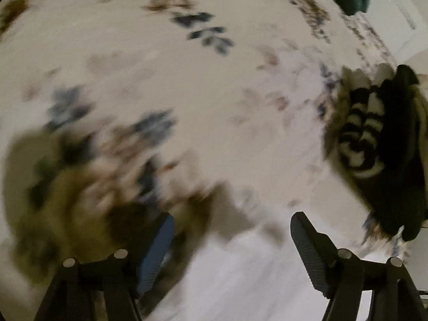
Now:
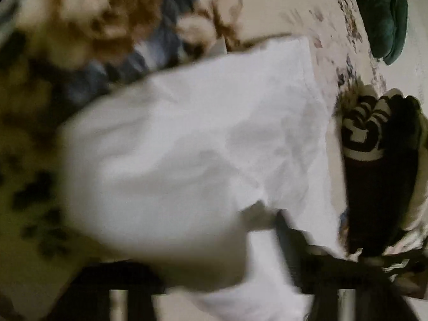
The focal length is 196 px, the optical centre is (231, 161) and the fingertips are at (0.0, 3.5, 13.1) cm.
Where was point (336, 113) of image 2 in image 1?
[327, 152]
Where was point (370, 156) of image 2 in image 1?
[374, 170]
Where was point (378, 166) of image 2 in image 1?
[384, 177]
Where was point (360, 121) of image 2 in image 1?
[356, 137]
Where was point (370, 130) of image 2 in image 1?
[366, 150]
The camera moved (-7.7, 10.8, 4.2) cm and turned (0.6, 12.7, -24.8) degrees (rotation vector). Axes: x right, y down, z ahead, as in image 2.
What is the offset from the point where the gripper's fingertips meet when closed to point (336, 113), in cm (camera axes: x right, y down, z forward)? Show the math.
Match in image 1: (327, 152)
Lens distortion: too large to triangulate
Depth ≈ 25.0 cm
Right of the camera ≈ 15.4 cm
Down from the camera ≈ -7.0 cm
From the fingertips = (right, down, depth) − fingertips = (15.4, -7.0, 25.0) − (0.0, 3.5, 13.1) = (15.4, -10.5, 11.9) cm
Would closing now pinch that exact spot? no
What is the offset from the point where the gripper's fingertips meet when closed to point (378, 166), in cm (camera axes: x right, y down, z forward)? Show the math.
Match in image 1: (384, 177)
Lens distortion: too large to triangulate
Depth ≈ 23.7 cm
Right of the camera ≈ 22.7 cm
Down from the camera ≈ 0.7 cm
From the fingertips = (right, down, depth) − fingertips = (22.7, 0.7, 23.7) − (0.0, 3.5, 13.1) = (22.7, -2.8, 10.6) cm
Would closing now pinch that exact spot? no
